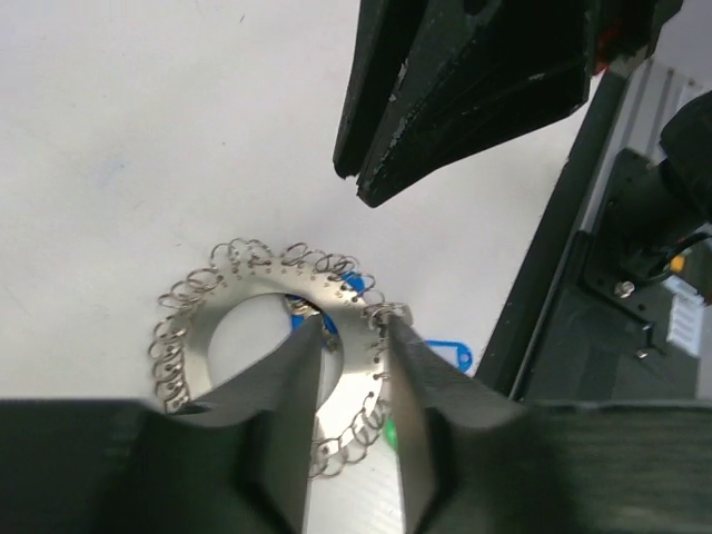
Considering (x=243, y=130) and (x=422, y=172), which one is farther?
(x=243, y=130)

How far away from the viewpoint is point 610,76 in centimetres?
53.5

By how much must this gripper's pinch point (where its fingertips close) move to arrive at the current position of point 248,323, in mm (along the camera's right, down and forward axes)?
(-71, 15, 139)

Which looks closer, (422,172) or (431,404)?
(431,404)

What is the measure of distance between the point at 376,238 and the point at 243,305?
0.115 metres

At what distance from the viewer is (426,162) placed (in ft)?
0.488

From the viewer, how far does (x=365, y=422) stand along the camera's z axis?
27.7 cm

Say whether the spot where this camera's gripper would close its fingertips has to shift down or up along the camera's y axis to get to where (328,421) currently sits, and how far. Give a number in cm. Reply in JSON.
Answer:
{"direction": "down", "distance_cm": 7.4}

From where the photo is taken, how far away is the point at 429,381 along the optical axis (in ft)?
0.291

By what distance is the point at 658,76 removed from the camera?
54.7 centimetres

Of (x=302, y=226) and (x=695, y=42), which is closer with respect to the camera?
(x=302, y=226)

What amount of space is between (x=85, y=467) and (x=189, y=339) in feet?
0.852

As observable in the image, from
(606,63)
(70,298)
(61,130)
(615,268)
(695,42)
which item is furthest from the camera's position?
(695,42)

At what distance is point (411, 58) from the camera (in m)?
0.121

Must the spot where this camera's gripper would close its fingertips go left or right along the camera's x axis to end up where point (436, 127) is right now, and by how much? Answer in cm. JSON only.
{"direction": "right", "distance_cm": 2.6}

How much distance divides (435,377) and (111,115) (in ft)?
1.157

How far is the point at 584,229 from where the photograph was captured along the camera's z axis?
0.399 metres

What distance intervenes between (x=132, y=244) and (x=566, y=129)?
0.430 m

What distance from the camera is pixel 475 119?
0.144m

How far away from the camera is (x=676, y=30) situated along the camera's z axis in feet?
1.741

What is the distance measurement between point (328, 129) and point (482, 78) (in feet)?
0.887

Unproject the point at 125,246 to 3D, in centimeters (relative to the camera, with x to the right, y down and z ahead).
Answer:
(-15.7, -1.9, 29.1)

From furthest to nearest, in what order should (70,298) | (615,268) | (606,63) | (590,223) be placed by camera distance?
(590,223) → (615,268) → (70,298) → (606,63)

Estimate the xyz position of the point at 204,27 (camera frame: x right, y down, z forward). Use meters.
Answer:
(-0.144, -0.230, 0.403)

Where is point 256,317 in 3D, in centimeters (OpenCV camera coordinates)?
(-6.8, 2.9, 29.1)

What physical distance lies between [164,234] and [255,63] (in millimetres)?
194

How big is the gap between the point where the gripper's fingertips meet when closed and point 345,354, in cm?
14.8
